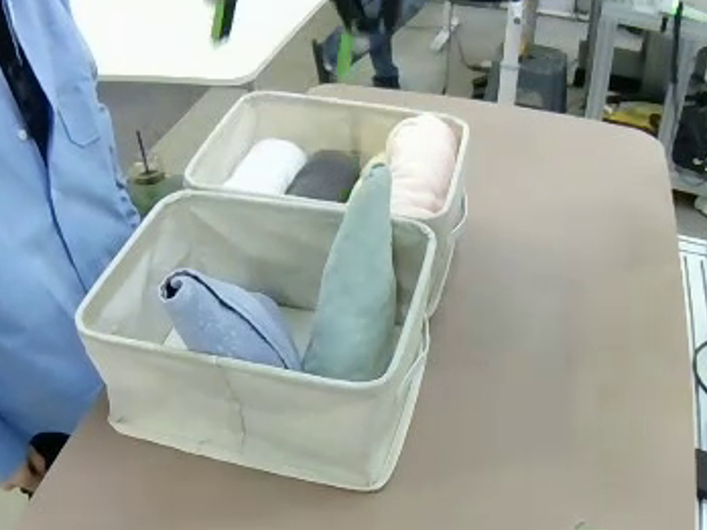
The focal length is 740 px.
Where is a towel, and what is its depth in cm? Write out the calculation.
Pixel: (348, 350)
Edge pixels: (325, 265), (394, 281)
Size in pixels = sqrt((394 - 325)**2 + (281 - 265)**2) = 71 px
Real size ~ 6.4 cm
Distance = focal length * real size / size in pixels = 740 * 6.4 / 71 = 66.7 cm
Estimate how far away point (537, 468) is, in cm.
65.0
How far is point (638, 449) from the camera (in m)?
0.656
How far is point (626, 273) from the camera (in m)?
0.832
